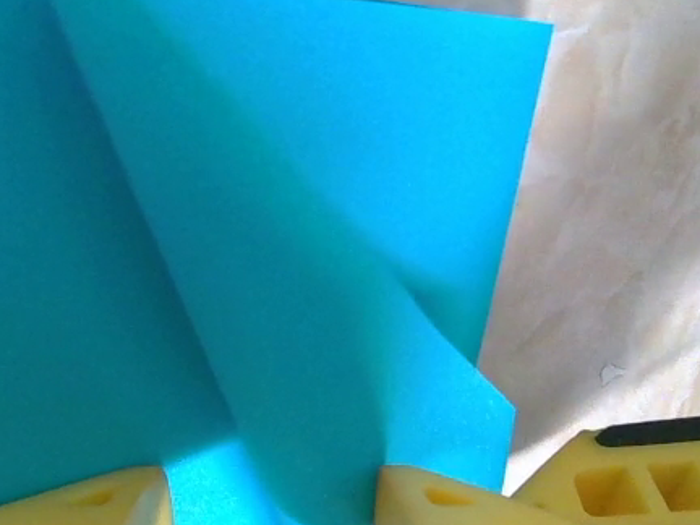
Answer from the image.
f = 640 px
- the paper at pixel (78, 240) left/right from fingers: left 0.022 metres
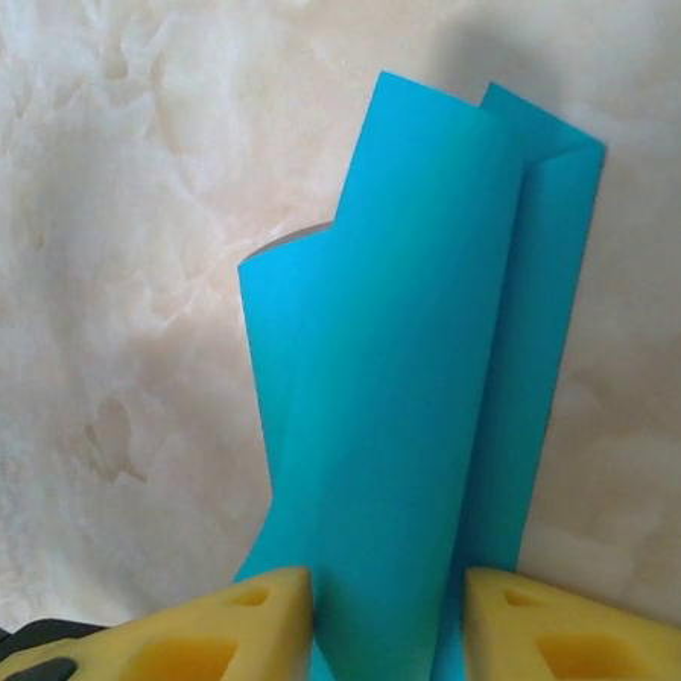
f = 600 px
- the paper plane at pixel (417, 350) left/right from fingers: right 0.003 metres
